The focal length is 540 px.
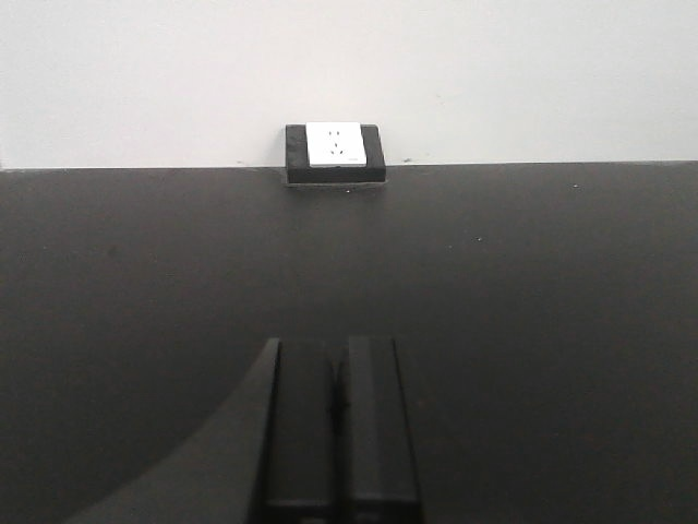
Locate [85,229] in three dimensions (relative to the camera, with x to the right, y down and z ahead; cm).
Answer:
(-28.3, -0.8, 61.5)

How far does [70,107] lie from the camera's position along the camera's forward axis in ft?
2.590

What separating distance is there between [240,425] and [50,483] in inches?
10.85

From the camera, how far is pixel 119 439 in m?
0.330

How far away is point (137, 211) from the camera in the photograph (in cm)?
66.7

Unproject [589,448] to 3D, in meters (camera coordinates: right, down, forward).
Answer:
(0.157, 0.131, 0.337)

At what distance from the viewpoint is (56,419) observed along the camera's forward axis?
344mm

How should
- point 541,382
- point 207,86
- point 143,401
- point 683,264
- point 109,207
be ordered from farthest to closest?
point 207,86, point 109,207, point 683,264, point 541,382, point 143,401

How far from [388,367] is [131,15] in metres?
0.777

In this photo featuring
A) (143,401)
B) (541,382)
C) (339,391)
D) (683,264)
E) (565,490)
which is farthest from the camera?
(683,264)

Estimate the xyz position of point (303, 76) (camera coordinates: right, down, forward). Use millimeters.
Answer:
(-48, -241, 816)

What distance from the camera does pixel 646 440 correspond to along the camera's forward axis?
0.344 metres

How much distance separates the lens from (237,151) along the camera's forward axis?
33.53 inches

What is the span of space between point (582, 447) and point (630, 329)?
16.7cm

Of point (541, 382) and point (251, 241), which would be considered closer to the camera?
point (541, 382)

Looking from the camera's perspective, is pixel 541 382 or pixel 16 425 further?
pixel 541 382

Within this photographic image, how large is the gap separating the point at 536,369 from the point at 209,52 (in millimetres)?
620

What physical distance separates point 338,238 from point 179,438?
323mm

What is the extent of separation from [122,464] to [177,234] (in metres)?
0.334

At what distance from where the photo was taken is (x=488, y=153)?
2.988 ft

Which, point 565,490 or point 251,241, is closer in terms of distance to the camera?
point 565,490

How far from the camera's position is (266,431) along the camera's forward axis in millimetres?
86

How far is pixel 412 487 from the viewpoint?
78 millimetres
